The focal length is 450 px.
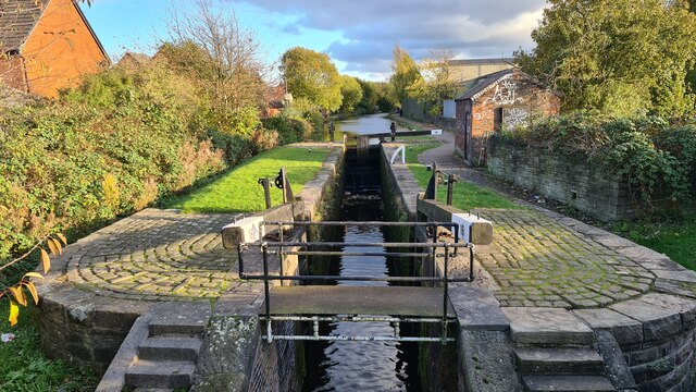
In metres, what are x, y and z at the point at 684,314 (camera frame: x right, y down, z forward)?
(3.15, 1.11, 4.19)

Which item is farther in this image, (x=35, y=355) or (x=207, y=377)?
(x=35, y=355)

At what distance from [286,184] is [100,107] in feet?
24.2

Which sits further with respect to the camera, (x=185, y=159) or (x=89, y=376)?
(x=185, y=159)

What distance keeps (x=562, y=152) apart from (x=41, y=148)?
10.8 m

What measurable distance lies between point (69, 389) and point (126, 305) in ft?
2.96

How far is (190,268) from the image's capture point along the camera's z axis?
19.1 feet

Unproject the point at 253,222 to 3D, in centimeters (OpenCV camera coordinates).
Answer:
(-102, 29, 486)

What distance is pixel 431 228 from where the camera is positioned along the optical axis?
678 cm

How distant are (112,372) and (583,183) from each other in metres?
9.13

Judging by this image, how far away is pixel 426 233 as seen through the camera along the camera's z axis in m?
6.70

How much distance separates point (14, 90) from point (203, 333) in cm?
799

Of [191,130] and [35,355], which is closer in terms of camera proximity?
[35,355]

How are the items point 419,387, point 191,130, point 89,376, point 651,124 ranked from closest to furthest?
point 89,376 → point 419,387 → point 651,124 → point 191,130

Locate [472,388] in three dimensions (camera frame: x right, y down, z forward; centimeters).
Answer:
(100, 153, 358)

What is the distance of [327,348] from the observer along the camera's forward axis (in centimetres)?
695

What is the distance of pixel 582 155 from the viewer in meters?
9.62

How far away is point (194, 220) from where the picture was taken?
8484 millimetres

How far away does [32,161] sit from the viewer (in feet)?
25.4

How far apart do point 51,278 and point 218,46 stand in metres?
17.5

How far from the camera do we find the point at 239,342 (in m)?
4.07

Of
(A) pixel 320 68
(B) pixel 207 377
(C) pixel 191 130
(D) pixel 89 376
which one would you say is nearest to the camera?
(B) pixel 207 377

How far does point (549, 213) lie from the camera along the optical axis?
8648 mm
